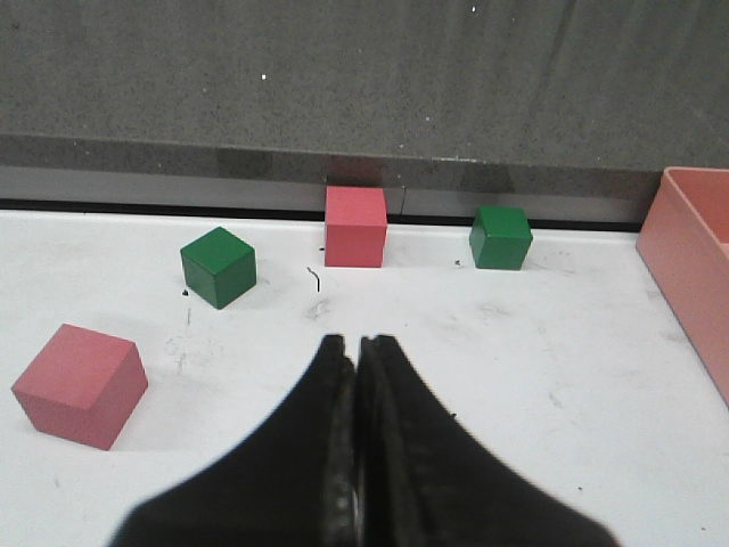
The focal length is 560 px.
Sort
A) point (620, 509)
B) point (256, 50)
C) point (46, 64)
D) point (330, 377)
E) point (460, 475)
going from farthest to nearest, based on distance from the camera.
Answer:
point (256, 50) > point (46, 64) > point (620, 509) > point (330, 377) > point (460, 475)

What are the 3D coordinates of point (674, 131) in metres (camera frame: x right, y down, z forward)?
(0.360, -0.136, 0.656)

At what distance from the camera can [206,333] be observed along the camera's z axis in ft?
1.647

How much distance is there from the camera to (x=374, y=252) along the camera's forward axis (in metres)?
0.563

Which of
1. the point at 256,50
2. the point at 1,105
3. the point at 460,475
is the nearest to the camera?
the point at 460,475

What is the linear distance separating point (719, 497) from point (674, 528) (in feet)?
0.171

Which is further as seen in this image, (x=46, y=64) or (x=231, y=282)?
(x=46, y=64)

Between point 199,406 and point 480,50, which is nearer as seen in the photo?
point 199,406

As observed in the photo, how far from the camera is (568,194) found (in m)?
0.609

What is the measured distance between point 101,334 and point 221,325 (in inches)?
4.35

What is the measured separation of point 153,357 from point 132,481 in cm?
10.7

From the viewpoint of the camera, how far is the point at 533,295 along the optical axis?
57.2cm

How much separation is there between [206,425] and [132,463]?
0.186 feet

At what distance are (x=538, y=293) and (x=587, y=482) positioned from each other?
0.195 meters

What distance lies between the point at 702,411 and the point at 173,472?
44.0 cm

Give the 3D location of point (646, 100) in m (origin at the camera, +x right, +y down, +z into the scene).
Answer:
(0.352, -0.184, 0.706)

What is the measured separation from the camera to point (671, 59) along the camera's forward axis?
31.91 inches

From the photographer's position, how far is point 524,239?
56.3 centimetres

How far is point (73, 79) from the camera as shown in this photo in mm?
615

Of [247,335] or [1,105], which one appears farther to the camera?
[1,105]

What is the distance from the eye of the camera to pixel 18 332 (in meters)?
0.485

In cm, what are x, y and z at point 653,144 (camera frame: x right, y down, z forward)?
(32.1, -11.6, 62.9)

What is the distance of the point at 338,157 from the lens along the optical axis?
1.851 feet
